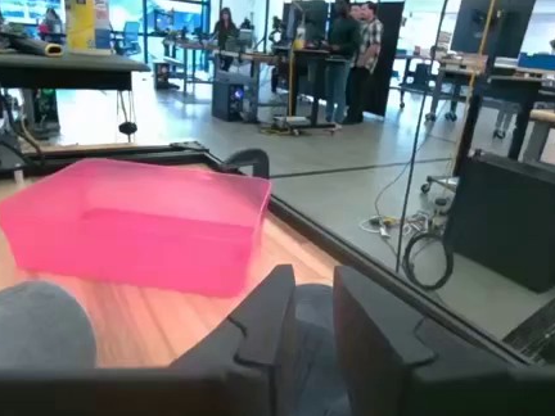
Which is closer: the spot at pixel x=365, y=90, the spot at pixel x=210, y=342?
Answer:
The spot at pixel x=210, y=342 is nearer the lens.
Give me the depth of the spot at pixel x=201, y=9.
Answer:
Somewhere near 4.71 m.
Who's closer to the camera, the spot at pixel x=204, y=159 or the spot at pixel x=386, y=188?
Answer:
The spot at pixel x=204, y=159.
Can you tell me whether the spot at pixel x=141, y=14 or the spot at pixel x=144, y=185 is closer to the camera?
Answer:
The spot at pixel x=144, y=185 sits closer.
